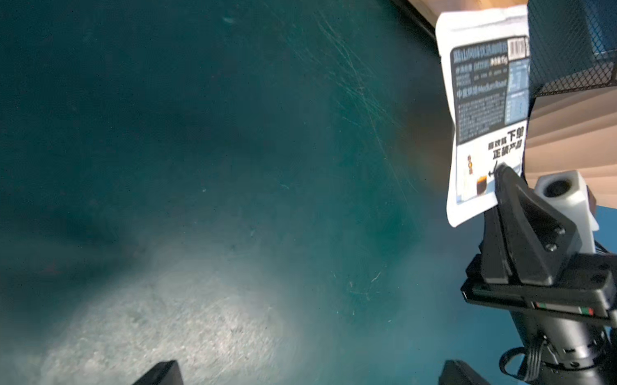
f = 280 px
Question: Quick one: depth of the held bag at (x=485, y=113)?
Answer: Along the camera's viewing axis, the held bag at (x=485, y=113) is 180 millimetres out.

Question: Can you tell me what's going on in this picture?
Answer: A black robotic gripper on the right holds a white printed pouch over a scuffed, dark green surface.

Question: Where along the depth axis is the spot at (x=20, y=341), counting from the camera?
Answer: The distance between the camera and the spot at (x=20, y=341) comes out to 103 millimetres.

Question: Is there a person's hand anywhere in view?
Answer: No, none is visible.

Question: In this picture, how far from the camera is the spot at (x=187, y=288)?
Answer: In this image, the depth of the spot at (x=187, y=288) is roughly 136 millimetres.

